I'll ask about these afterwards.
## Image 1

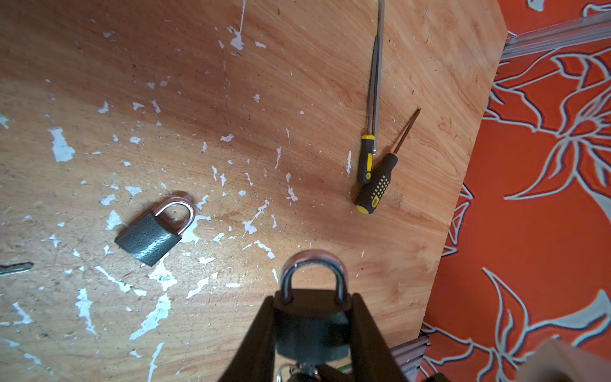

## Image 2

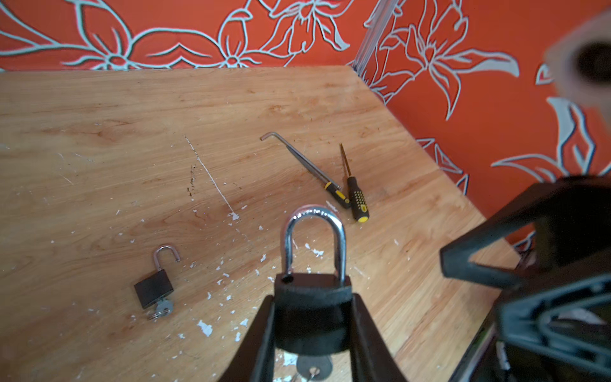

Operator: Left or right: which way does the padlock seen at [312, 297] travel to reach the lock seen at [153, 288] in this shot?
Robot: left
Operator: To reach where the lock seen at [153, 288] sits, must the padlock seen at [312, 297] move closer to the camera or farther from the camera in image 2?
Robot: farther
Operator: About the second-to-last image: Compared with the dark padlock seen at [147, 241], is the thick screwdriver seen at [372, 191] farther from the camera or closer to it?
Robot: farther
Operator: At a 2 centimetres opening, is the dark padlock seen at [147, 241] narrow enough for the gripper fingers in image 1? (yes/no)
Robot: no
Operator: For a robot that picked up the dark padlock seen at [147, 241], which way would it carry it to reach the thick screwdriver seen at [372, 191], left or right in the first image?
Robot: right
